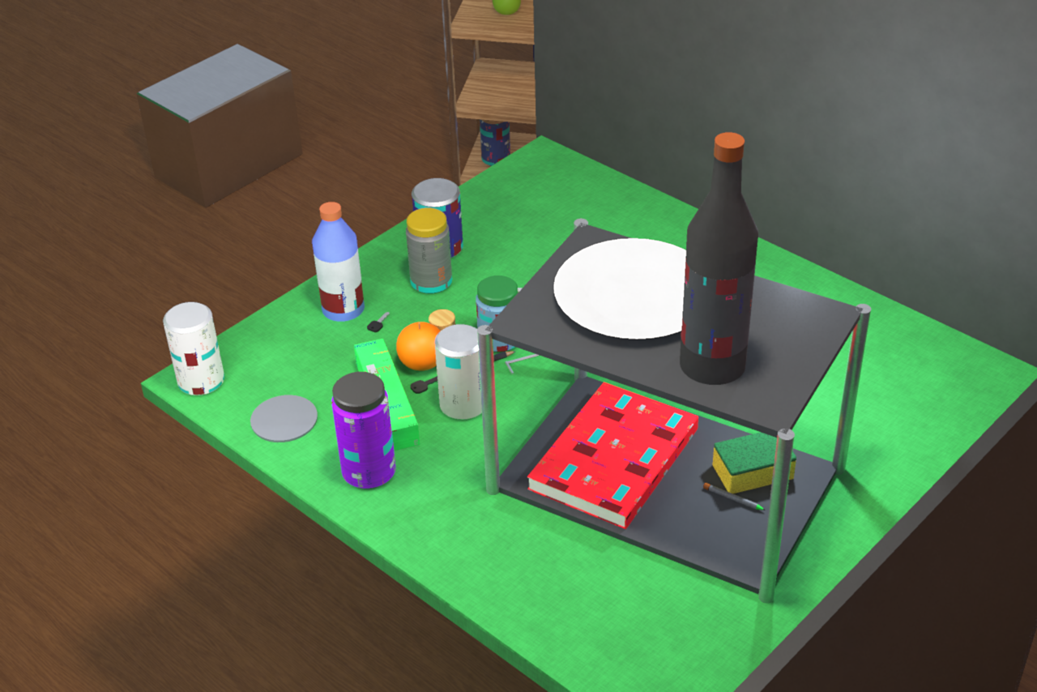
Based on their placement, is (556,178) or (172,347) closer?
(172,347)

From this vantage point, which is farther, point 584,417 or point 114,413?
point 114,413

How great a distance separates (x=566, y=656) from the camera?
1.748 m

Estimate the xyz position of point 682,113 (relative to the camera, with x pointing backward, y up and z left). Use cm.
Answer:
(-234.2, 36.4, -25.6)

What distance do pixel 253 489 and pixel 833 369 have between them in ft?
4.833

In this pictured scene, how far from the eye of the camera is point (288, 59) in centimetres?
454.8

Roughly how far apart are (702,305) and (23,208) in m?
2.814

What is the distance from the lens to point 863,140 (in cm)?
212.2

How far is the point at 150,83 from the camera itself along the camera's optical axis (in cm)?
446.3

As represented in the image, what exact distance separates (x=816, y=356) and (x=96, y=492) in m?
1.921

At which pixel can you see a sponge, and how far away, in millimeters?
(747, 462), 1913 millimeters

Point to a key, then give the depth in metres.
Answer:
[422,385], 2.111 metres

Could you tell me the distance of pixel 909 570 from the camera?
170.7 centimetres

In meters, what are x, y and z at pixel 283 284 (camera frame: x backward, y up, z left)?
(-3.698, 0.151, 0.580)

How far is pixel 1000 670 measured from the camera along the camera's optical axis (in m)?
2.328

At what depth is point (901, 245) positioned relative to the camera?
7.122 ft

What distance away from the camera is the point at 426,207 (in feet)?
7.447

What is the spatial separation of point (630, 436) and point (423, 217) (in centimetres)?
48.7

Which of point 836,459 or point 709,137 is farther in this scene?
point 709,137
